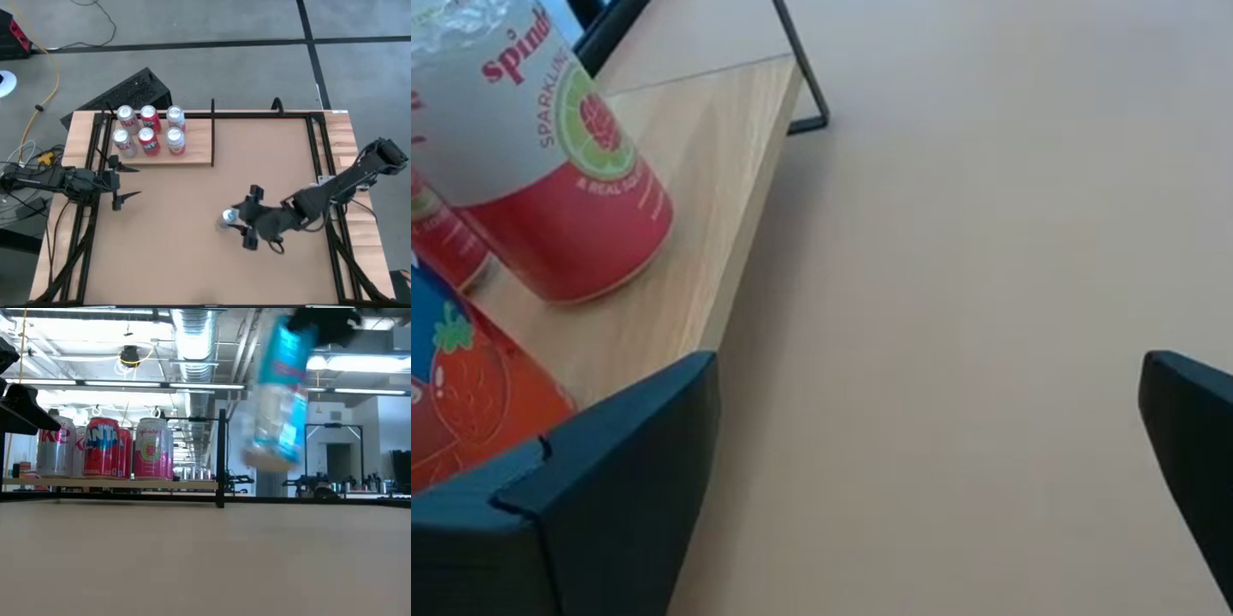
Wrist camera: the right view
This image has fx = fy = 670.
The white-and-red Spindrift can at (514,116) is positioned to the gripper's left.
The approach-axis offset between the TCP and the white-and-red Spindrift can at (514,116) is 11.3 centimeters.
